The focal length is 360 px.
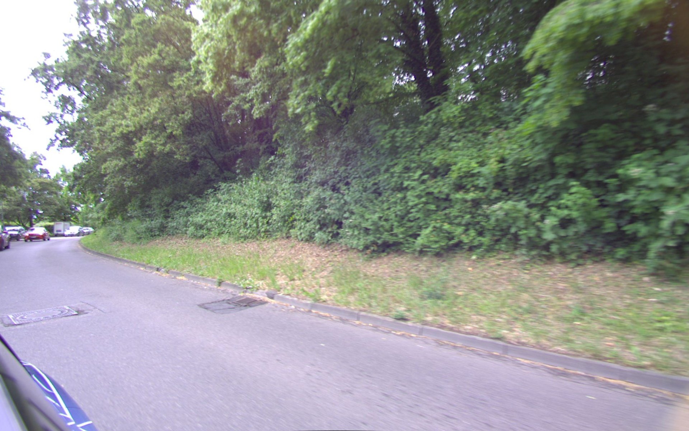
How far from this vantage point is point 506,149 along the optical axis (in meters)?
5.84

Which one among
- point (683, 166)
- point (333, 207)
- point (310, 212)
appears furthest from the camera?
point (310, 212)

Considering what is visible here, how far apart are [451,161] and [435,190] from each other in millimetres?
607

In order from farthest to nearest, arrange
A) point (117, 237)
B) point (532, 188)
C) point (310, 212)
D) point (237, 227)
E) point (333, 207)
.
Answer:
point (117, 237) → point (237, 227) → point (310, 212) → point (333, 207) → point (532, 188)

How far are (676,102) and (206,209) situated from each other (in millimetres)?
14213

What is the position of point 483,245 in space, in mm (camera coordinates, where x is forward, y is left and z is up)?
(6017, -2425, -517)

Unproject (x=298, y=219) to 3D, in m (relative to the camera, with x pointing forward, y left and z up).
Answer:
(9.76, 1.12, -0.14)

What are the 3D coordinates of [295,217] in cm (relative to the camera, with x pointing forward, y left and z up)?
(1024, 124, -10)

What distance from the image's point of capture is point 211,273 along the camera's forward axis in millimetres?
8774

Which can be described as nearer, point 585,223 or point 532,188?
point 585,223

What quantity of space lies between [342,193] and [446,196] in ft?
11.3

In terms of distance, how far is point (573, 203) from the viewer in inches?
199

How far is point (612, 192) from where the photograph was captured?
4.82 meters

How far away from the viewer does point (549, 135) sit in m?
5.16

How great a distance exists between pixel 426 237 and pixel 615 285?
2943mm

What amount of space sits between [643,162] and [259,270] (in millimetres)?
7015

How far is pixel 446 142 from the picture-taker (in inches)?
263

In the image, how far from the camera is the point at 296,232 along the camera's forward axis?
33.5ft

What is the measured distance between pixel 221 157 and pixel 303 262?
463 inches

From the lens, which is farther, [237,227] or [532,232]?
[237,227]

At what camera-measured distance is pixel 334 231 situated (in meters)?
8.57

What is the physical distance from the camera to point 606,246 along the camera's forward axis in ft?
16.0

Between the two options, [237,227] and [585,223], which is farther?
[237,227]
